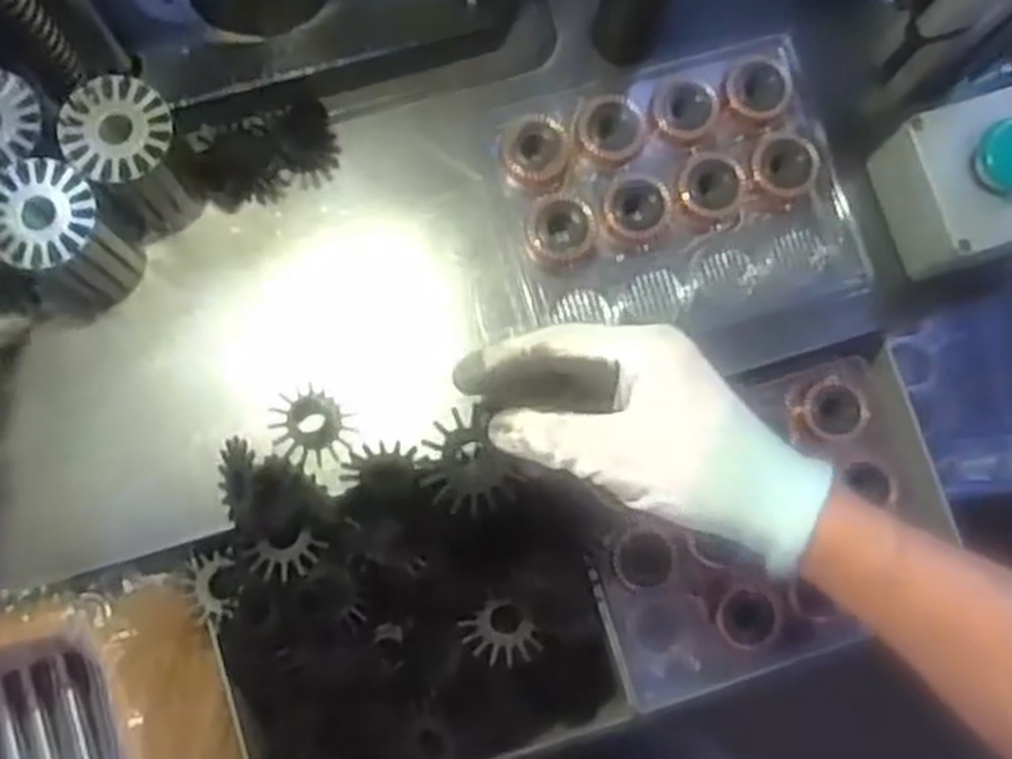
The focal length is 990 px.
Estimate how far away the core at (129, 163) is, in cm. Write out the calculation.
Edge pixels: (73, 90), (196, 219)
Physical span ≈ 9.2 cm
Span in pixels = √((196 − 73)² + (219 − 90)²) = 178 px
Depth = focal length × physical span / span in pixels = 990 × 9.2 / 178 = 51.2 cm
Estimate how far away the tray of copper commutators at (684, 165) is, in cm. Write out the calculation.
Edge pixels: (500, 268), (870, 268)
Physical span ≈ 20.7 cm
Span in pixels = 870 − 500 = 370 px
Depth = focal length × physical span / span in pixels = 990 × 20.7 / 370 = 55.4 cm
